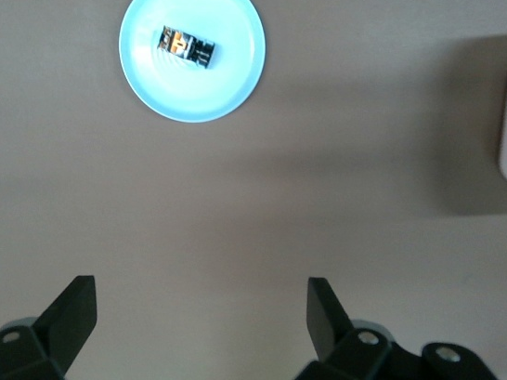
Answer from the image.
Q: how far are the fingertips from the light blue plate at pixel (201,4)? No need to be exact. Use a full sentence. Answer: The light blue plate lies roughly 15 in from the fingertips.
